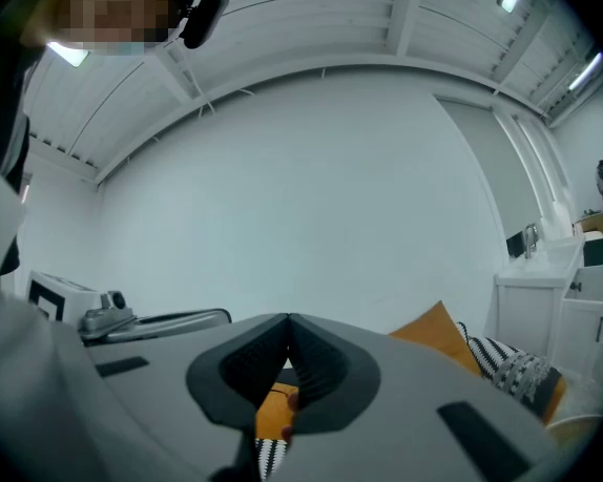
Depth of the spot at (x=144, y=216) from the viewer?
101.6 centimeters
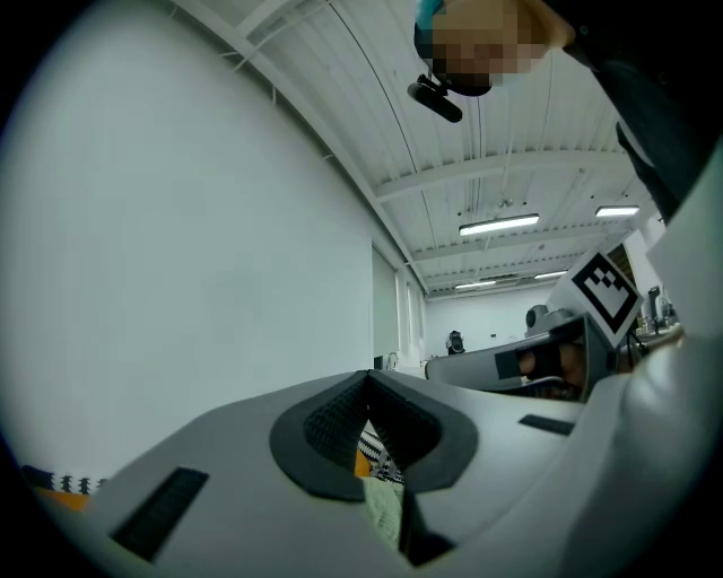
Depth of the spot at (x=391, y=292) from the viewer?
312.5 centimeters
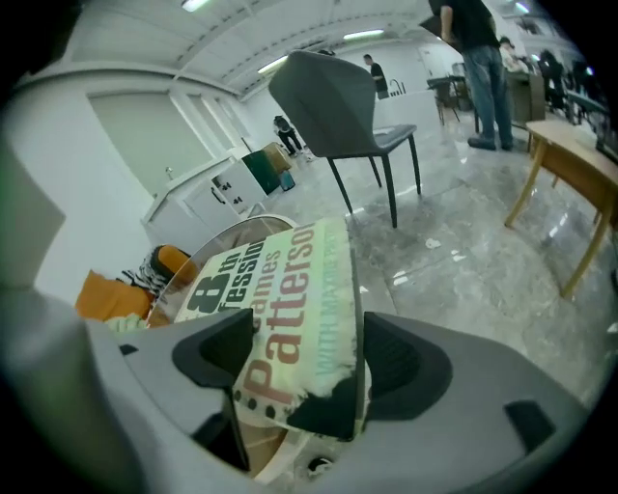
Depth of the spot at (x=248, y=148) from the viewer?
320.8 centimeters
